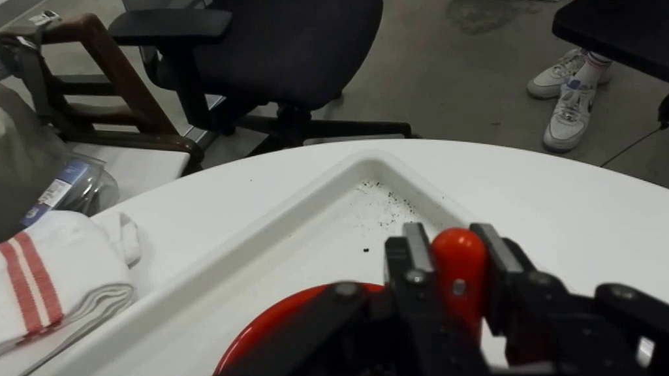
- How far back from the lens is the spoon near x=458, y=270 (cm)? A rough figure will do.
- Roughly 15 cm
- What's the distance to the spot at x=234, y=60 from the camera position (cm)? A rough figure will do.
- Roughly 108 cm
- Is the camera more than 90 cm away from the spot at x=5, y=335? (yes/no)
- No
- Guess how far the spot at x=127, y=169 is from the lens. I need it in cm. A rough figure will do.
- Roughly 78 cm
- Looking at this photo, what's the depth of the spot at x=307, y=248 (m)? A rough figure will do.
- Roughly 0.41 m
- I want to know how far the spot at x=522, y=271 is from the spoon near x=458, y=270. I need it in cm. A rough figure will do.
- Roughly 2 cm
